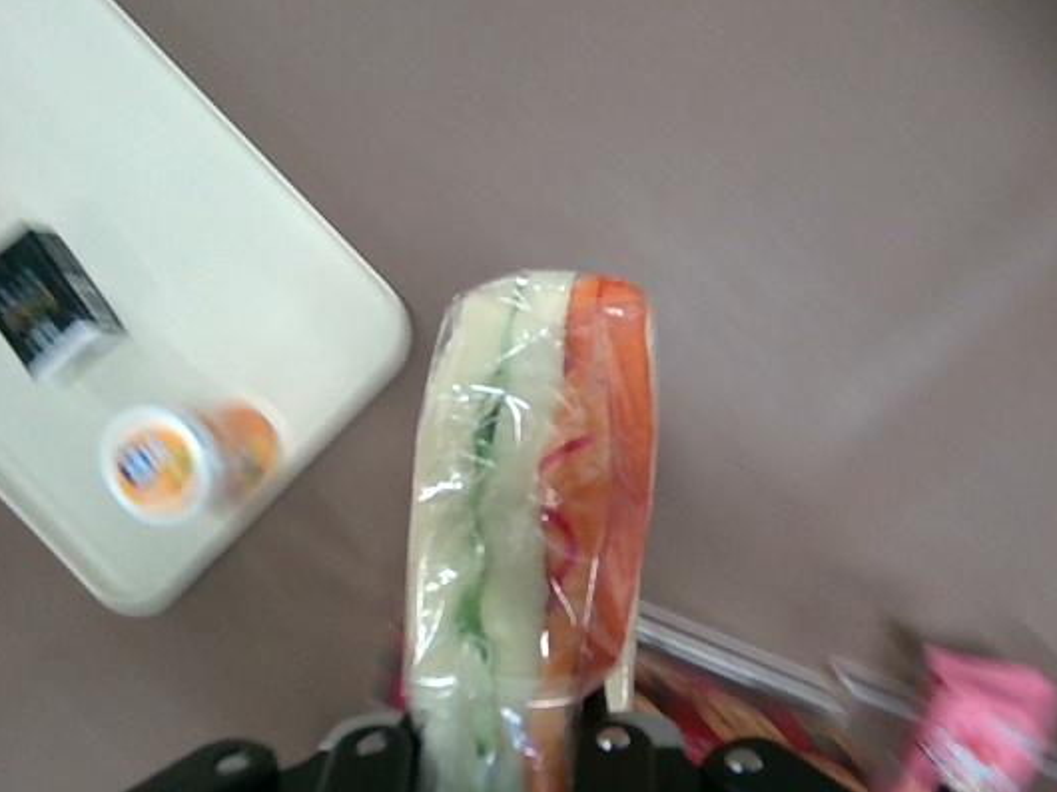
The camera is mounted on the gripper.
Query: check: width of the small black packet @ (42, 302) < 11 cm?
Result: yes
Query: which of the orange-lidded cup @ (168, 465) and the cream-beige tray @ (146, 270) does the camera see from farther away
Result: the cream-beige tray
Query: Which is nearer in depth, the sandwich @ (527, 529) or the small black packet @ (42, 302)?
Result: the sandwich
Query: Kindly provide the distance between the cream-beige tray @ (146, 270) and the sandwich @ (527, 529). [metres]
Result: 0.41 m
